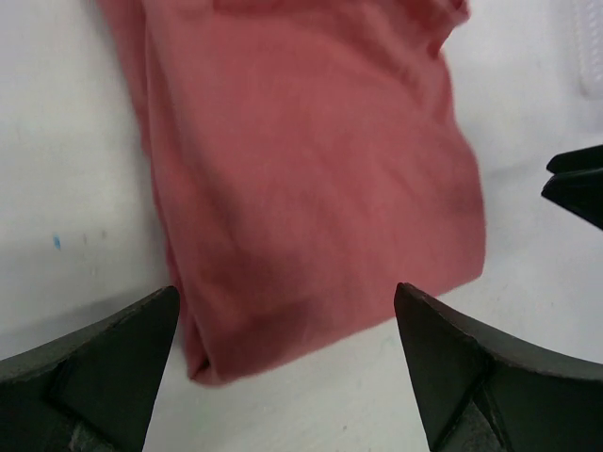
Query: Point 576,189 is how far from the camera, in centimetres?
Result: 19.8cm from the camera.
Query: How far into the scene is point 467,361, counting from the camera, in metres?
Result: It's roughly 0.085m from the lens.
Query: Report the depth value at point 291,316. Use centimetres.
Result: 20.5cm or so.
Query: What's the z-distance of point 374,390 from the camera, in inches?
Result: Around 10.4in.
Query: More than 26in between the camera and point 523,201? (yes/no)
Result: No.
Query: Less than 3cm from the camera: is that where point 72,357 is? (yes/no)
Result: No.
